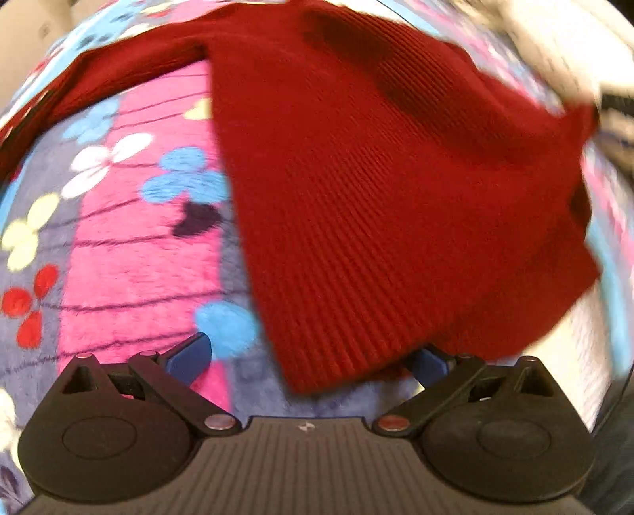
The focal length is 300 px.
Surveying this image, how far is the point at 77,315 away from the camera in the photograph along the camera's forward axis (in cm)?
13.0

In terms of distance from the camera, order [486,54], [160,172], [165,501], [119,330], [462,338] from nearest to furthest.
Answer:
[165,501], [119,330], [462,338], [160,172], [486,54]

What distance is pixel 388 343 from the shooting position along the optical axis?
0.423ft

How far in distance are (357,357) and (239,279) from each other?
0.242ft

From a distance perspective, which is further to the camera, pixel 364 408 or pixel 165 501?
pixel 364 408

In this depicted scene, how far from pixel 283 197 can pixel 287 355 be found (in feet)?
0.296

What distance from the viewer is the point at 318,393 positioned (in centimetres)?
13.7

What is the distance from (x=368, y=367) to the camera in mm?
126

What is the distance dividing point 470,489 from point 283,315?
4.68 inches

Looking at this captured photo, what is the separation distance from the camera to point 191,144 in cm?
19.4

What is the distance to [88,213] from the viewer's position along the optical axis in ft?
0.516

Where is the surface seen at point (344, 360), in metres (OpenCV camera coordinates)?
(0.017, 0.043, 0.131)

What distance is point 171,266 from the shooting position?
153mm

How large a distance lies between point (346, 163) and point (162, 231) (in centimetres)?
12.4

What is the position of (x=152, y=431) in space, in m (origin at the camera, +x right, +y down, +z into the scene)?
(-0.034, 0.037, 0.051)

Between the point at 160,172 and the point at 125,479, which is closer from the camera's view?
the point at 125,479

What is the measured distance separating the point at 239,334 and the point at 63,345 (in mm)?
108

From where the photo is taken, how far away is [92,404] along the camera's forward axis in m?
0.054

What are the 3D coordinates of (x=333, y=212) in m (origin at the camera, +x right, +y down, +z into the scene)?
(0.014, -0.030, 0.167)

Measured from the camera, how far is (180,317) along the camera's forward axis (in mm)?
142

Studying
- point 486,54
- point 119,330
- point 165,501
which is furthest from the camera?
point 486,54

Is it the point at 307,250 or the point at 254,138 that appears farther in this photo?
the point at 254,138

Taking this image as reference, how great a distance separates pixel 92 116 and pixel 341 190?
24.7 cm
